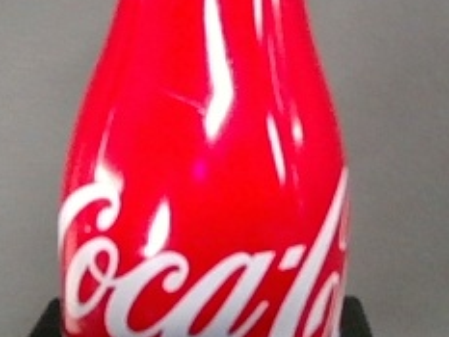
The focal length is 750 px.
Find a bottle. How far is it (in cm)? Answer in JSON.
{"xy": [205, 214], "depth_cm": 10.9}
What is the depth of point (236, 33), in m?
0.111
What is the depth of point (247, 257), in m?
0.110
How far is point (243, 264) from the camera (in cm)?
11.0
